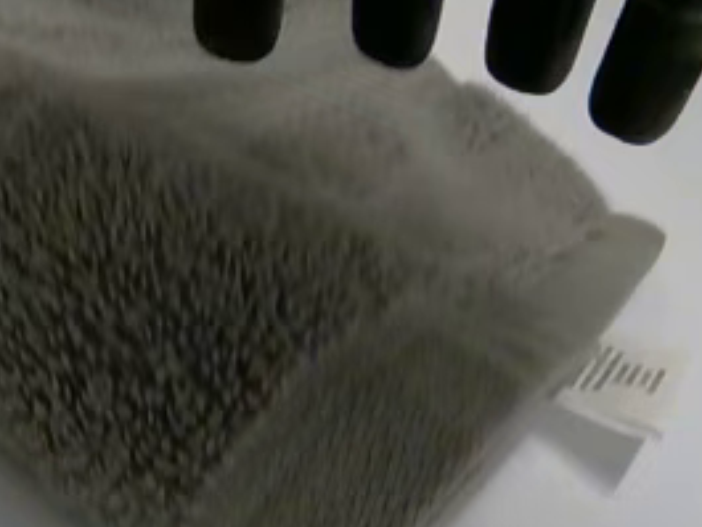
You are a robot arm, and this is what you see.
(1) What depth does the camera see the spot at (652, 221) at, in millimetres? Return JSON.
Solution: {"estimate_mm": 445}
(2) Say which is nearer to the lens: the spot at (682, 181) or the spot at (682, 401). Return JSON.
Solution: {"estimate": "spot at (682, 401)"}
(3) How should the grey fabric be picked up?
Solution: Pinch a folded edge and lift gently
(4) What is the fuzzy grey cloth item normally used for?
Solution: Drying or wiping things
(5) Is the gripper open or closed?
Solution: Open, with its fingers spread apart
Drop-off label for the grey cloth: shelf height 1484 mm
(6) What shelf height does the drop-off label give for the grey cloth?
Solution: The label gives a shelf height of 1484 mm.
